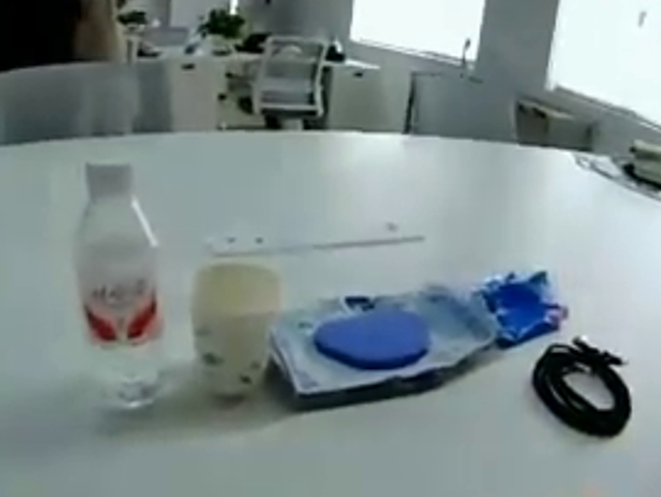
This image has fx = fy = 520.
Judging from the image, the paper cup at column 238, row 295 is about 100 mm long.
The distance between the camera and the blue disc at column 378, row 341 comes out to 447 mm.
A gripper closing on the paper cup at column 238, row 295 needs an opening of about 51 mm.
